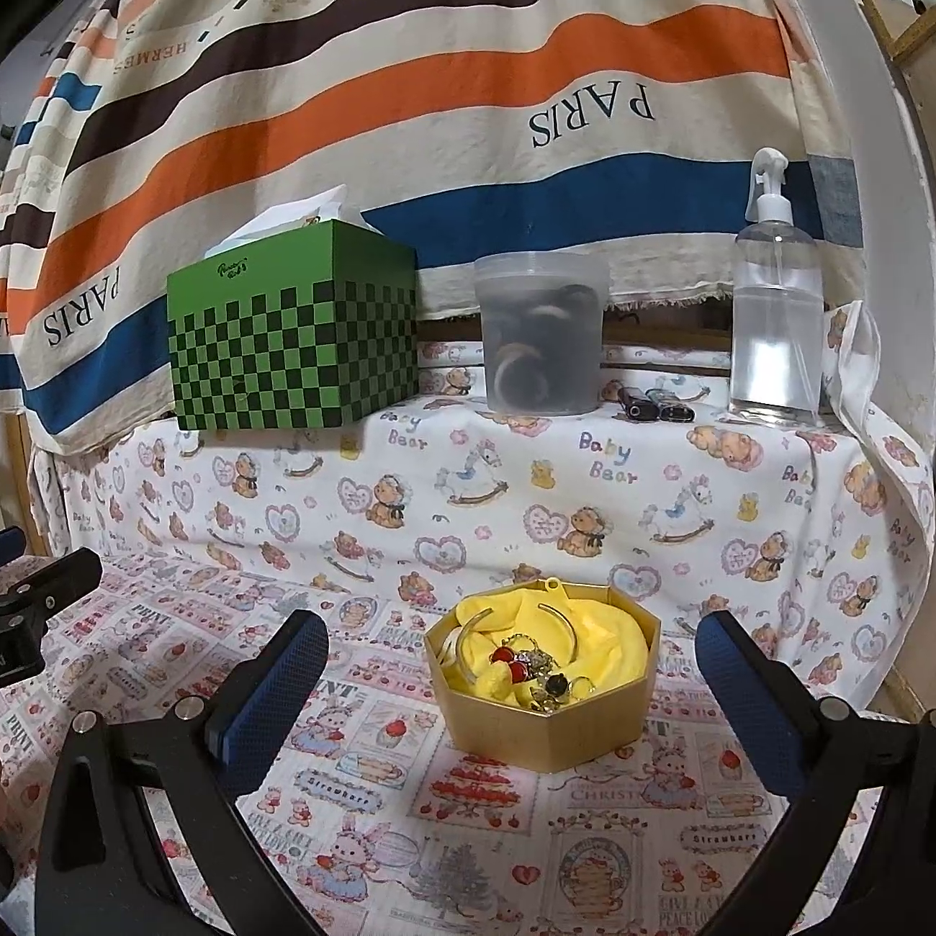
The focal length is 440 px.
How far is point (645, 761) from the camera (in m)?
0.175
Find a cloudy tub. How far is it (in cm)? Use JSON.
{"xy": [541, 338], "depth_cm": 26.6}
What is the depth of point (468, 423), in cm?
27.3
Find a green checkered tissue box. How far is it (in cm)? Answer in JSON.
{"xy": [297, 338], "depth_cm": 24.5}
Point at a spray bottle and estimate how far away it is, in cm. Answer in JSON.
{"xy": [776, 317], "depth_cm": 25.6}
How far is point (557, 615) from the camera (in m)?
0.252
